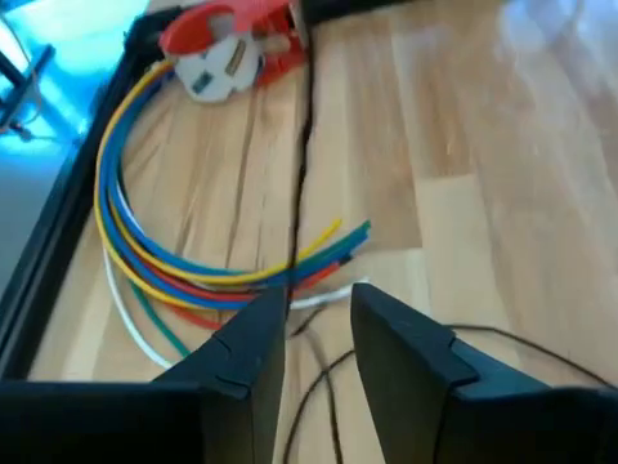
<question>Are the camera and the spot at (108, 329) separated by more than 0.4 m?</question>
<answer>no</answer>
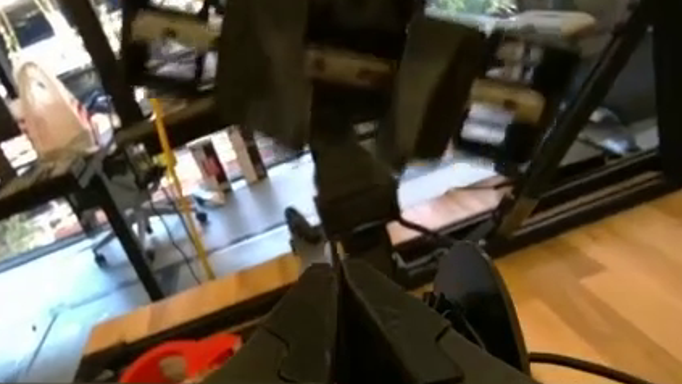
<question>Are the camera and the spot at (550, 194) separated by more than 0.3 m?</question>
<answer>yes</answer>
